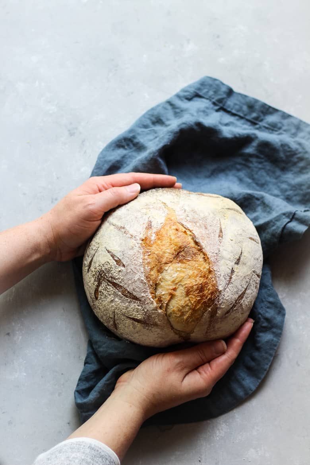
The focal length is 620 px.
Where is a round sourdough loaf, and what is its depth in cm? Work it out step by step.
Location: (173, 268)
Endpoints: (84, 283), (261, 252)
Apparent span = √((261 - 84)² + (283 - 252)²) = 180 px
Real span ≈ 20.5 cm
Distance = focal length · real span / apparent span = 620 · 20.5 / 180 = 70.6 cm
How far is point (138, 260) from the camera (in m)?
0.70
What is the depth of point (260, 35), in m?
0.92
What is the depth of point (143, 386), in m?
0.74
